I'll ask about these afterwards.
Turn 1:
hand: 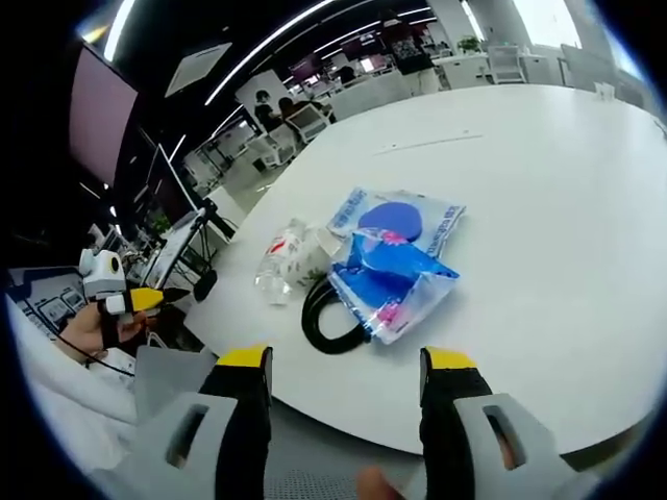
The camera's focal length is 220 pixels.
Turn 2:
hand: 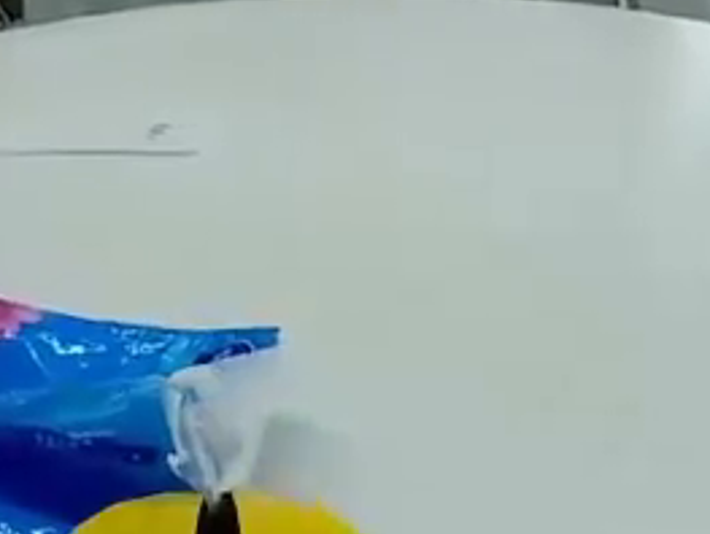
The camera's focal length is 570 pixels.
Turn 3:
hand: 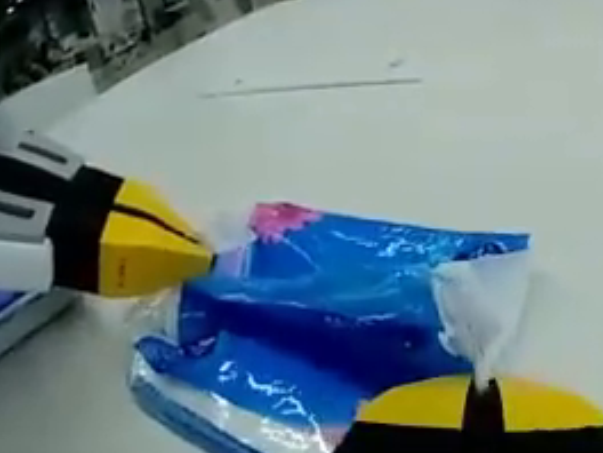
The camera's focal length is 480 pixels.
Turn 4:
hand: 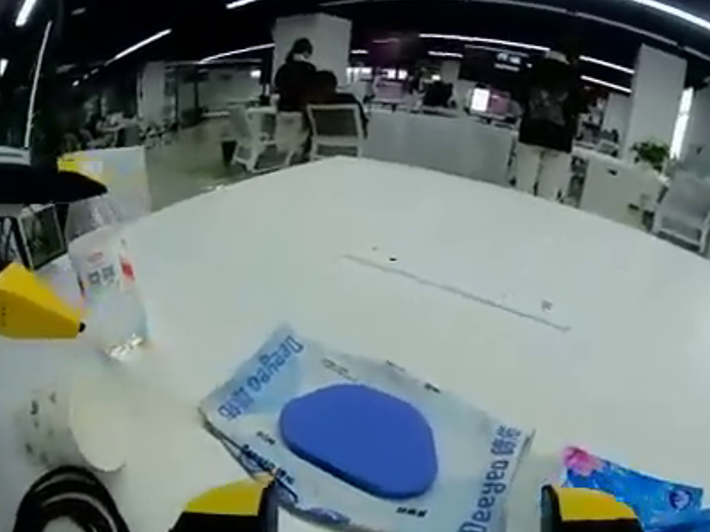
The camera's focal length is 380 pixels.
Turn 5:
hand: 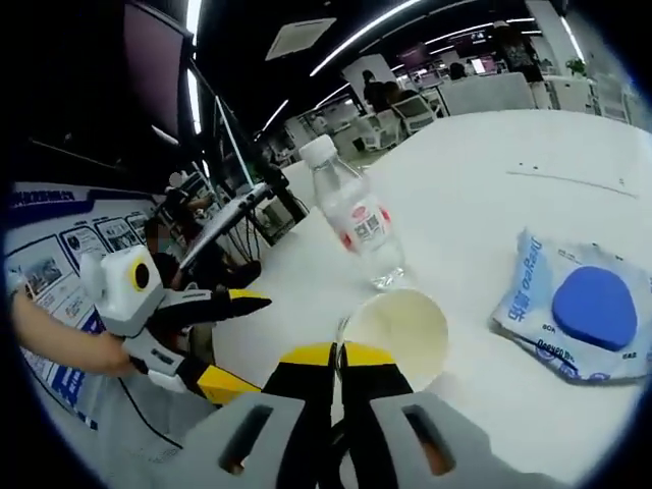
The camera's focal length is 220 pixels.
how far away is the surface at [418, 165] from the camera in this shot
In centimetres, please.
The depth is 48.1 cm.
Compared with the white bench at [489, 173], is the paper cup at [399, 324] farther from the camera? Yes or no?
No.
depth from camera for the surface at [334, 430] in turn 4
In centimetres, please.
It's roughly 22.8 cm from the lens.
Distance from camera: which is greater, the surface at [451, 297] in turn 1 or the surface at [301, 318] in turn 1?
The surface at [301, 318] in turn 1 sits farther back.
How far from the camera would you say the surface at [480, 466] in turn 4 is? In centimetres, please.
Estimated at 19.8 cm.
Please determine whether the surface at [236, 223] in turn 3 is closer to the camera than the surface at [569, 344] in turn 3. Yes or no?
No.
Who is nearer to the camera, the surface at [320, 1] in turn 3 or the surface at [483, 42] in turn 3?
The surface at [483, 42] in turn 3, by the look of it.
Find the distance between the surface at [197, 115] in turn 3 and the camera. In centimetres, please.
Somewhere near 46.4 cm.
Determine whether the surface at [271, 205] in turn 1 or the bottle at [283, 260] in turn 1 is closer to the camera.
The closer one is the bottle at [283, 260] in turn 1.
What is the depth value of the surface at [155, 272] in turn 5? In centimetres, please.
Maybe 16.3 cm.
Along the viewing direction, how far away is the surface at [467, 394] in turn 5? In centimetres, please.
That's 11.1 cm.
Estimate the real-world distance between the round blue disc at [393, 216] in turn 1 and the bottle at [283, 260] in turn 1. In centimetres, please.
It comes to 18.1 cm.
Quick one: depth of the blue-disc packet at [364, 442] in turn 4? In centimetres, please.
Somewhere near 21.9 cm.
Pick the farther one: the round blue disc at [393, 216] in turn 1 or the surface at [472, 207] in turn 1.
I think the round blue disc at [393, 216] in turn 1.
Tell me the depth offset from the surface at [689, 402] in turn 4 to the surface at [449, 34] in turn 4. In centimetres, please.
It's 428.3 cm farther away.
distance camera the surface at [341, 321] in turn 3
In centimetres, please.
Looks like 14.2 cm.
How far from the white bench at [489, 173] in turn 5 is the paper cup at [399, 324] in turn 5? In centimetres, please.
The distance is about 35.4 cm.
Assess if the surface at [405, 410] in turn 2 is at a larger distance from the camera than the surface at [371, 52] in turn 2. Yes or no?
No.
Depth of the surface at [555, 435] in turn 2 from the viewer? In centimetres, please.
Depth: 16.9 cm.
